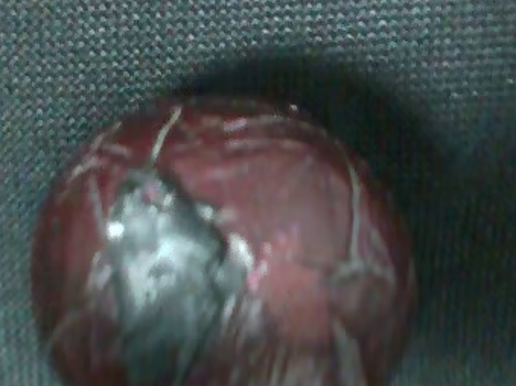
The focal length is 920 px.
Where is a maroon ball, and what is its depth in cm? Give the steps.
Pixel: (219, 289)
Edges: (58, 370), (388, 199)
Apparent size = sqrt((388 - 58)^2 + (370 - 199)^2) = 372 px
True size ≈ 5.3 cm
Distance = focal length * true size / apparent size = 920 * 5.3 / 372 = 13.1 cm
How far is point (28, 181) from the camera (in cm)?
16.7
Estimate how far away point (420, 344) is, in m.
0.18
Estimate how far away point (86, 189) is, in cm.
12.8
